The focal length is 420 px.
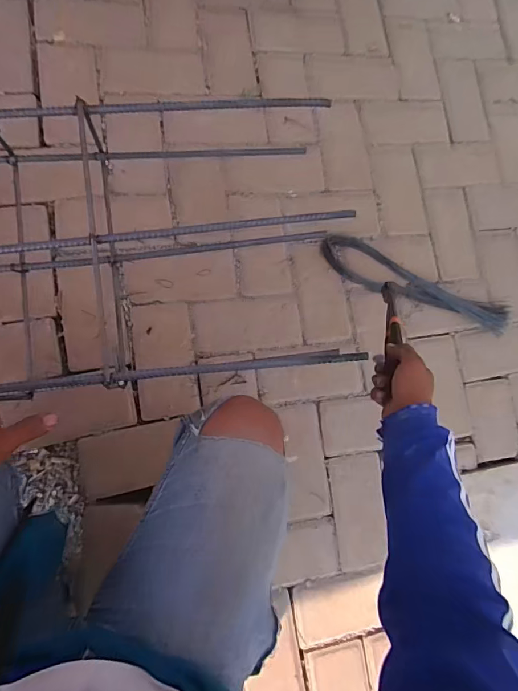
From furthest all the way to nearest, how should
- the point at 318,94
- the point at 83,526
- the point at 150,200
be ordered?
the point at 318,94 → the point at 150,200 → the point at 83,526

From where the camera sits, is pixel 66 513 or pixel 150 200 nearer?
pixel 66 513

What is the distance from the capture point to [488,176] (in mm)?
955

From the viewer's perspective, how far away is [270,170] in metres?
0.864

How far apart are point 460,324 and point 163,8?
904 mm

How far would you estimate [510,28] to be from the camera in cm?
102.8

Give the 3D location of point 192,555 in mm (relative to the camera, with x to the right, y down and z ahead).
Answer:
(-72, 227, 452)

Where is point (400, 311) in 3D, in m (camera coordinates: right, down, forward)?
(0.288, -0.069, 0.854)

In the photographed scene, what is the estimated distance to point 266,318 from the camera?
81.9 centimetres

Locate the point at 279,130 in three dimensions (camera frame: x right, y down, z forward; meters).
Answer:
(0.043, -0.447, 0.879)

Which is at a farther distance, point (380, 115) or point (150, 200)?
point (380, 115)

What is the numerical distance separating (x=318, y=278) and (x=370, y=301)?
122 mm

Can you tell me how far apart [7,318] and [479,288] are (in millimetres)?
938

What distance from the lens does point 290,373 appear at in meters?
0.803

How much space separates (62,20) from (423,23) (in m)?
0.783

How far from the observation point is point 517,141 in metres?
0.993

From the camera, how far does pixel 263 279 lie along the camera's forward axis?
2.718ft

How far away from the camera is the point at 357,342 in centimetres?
85.1

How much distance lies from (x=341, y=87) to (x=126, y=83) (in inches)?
17.73

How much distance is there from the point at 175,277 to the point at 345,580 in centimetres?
64.0

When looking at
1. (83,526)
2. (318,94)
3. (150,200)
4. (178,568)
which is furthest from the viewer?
(318,94)

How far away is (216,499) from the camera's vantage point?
47.1 cm

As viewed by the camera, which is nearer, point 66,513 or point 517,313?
point 66,513
